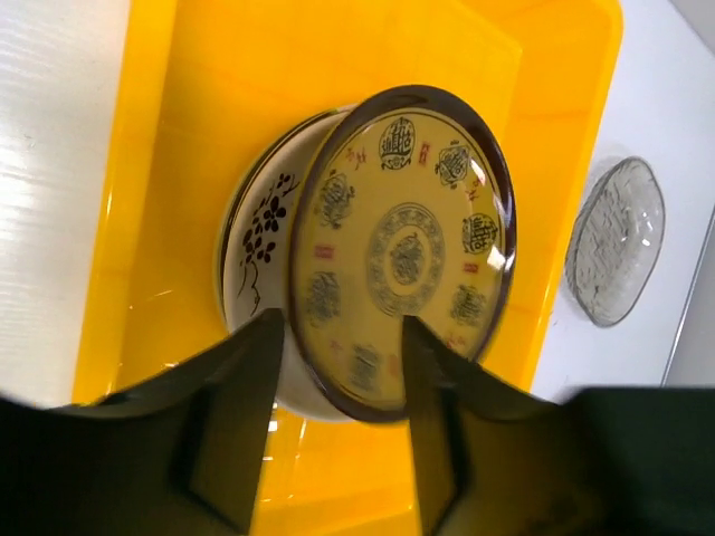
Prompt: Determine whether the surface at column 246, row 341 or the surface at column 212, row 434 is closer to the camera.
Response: the surface at column 212, row 434

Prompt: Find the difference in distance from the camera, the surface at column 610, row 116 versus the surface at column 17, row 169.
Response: 0.210 m

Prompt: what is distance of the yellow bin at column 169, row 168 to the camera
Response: 0.190 m

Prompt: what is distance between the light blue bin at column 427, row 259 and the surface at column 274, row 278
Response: light blue bin not visible

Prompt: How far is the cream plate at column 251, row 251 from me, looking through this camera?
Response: 0.171 m

